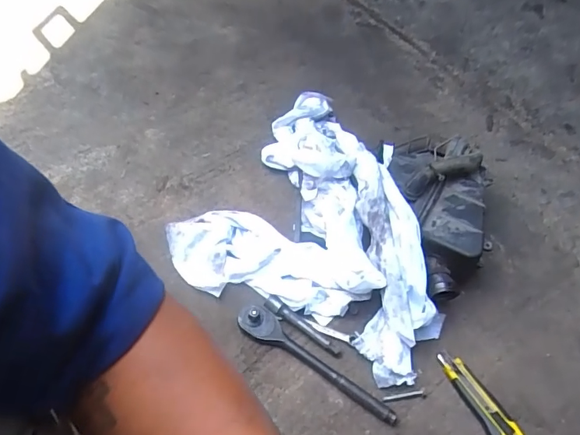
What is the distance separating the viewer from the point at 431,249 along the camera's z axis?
66.1 cm

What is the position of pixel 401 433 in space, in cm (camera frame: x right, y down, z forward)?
(14.2, 27.6, 58.1)

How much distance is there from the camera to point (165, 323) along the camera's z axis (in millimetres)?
251

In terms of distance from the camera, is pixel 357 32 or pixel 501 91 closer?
pixel 501 91

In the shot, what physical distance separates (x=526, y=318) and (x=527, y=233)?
0.543ft

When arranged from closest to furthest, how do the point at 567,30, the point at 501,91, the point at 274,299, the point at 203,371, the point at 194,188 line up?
the point at 203,371 → the point at 274,299 → the point at 194,188 → the point at 501,91 → the point at 567,30

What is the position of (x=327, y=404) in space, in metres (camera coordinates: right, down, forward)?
(0.050, 0.244, 0.597)

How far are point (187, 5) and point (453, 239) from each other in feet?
2.518

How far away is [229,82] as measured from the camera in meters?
0.936

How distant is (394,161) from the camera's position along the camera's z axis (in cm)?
74.9

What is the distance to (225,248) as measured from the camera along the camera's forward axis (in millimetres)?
696

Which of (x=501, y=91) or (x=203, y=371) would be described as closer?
(x=203, y=371)

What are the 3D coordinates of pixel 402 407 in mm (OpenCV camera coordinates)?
(149, 251, 603)

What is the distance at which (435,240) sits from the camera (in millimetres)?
654

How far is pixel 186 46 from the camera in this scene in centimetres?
102.6

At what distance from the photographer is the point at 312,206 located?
752 mm

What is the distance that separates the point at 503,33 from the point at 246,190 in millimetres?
753

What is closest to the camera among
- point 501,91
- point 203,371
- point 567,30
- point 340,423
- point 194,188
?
point 203,371

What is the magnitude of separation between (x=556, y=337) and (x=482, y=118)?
18.06 inches

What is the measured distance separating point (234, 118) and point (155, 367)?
2.313ft

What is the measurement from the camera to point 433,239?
65.5cm

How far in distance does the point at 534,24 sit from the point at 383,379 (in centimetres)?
93.7
